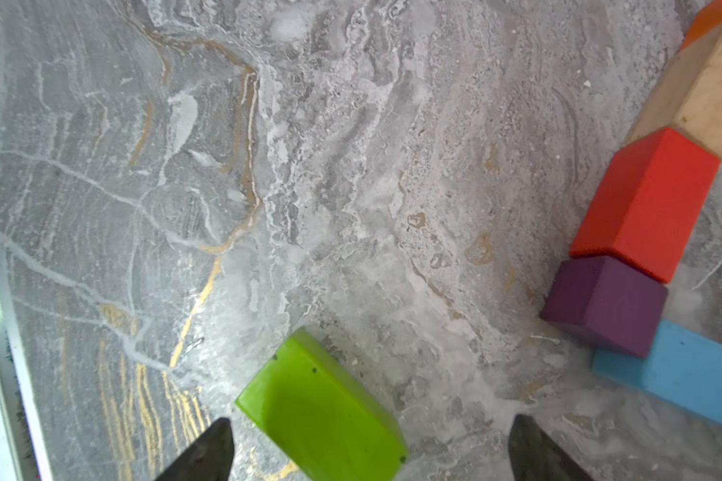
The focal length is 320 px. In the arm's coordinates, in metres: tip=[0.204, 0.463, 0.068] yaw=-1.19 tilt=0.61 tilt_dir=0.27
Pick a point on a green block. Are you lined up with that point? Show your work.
Green block: at (317, 413)
Spot straight below the gripper: (371, 410)
Offset right in the picture: about -0.020 m
Offset up in the picture: about -0.001 m
Picture right, in the arm's axes = (cos(yaw), sin(yaw)) = (cos(-1.19), sin(-1.19)) = (0.372, -0.928)
Picture up, in the arm's axes = (-sin(yaw), cos(yaw)) = (0.928, 0.372)
Move = offset right * picture right + offset up * picture up = -0.020 * (0.372, -0.928) + (-0.001) * (0.928, 0.372) = (-0.008, 0.018) m
Target = tip + move = (0.204, 0.463) + (-0.008, 0.018) = (0.196, 0.481) m
Distance to move = sqrt((-0.008)^2 + 0.018^2) = 0.01970 m
Lined up (within 0.02 m)? 0.01970 < 0.02, so yes
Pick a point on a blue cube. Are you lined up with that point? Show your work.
Blue cube: at (694, 373)
Spot straight below the gripper: (371, 410)
Offset right in the picture: about 0.127 m
Offset up in the picture: about 0.011 m
Picture right, in the arm's axes = (cos(yaw), sin(yaw)) = (cos(-1.19), sin(-1.19)) = (0.372, -0.928)
Picture up, in the arm's axes = (-sin(yaw), cos(yaw)) = (0.928, 0.372)
Move = offset right * picture right + offset up * picture up = 0.127 * (0.372, -0.928) + 0.011 * (0.928, 0.372) = (0.057, -0.114) m
Target = tip + move = (0.204, 0.463) + (0.057, -0.114) = (0.261, 0.349) m
Distance to move = sqrt(0.057^2 + (-0.114)^2) = 0.127 m
Lined up (within 0.02 m)? 0.127 >= 0.02, so no
